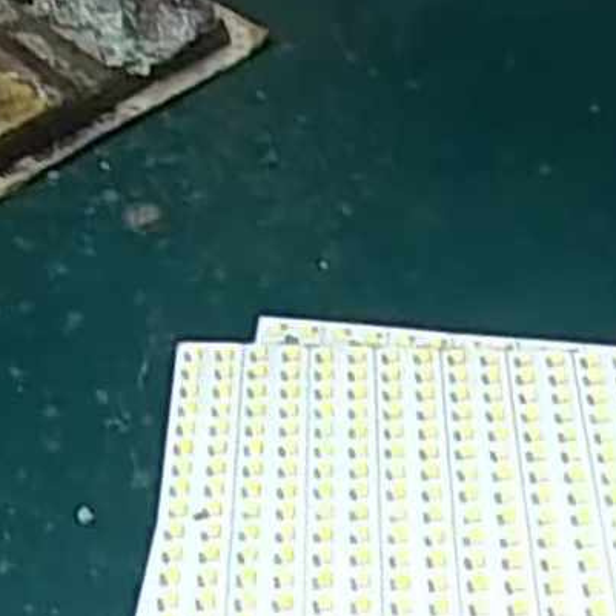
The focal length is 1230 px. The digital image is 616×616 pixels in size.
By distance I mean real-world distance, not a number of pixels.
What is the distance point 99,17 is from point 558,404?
22.0cm

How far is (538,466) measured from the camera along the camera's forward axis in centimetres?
31.2

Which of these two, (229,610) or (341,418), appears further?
(341,418)

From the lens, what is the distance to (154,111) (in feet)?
1.371

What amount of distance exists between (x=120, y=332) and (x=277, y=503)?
0.250 ft

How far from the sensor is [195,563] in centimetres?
29.0

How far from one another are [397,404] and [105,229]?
11.2 centimetres

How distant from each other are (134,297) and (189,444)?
0.060 metres

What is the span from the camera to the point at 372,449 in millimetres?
316

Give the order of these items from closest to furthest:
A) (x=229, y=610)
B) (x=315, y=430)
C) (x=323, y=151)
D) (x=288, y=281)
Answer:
1. (x=229, y=610)
2. (x=315, y=430)
3. (x=288, y=281)
4. (x=323, y=151)

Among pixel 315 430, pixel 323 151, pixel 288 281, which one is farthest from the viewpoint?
pixel 323 151

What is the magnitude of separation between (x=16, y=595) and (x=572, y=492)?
139 millimetres

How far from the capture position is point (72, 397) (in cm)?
33.0

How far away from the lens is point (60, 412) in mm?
326

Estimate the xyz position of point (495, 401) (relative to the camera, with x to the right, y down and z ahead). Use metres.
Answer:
(0.050, 0.025, 0.327)

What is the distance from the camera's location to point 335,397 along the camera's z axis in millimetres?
329

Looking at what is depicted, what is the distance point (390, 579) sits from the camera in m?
0.288

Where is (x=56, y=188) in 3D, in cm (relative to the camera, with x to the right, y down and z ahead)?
(-8.0, -3.8, 39.1)

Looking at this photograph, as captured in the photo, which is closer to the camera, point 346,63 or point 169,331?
point 169,331

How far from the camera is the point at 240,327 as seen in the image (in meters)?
0.347

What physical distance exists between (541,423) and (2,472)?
5.54 inches

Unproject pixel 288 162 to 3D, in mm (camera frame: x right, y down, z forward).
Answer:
(-7, -47, 403)
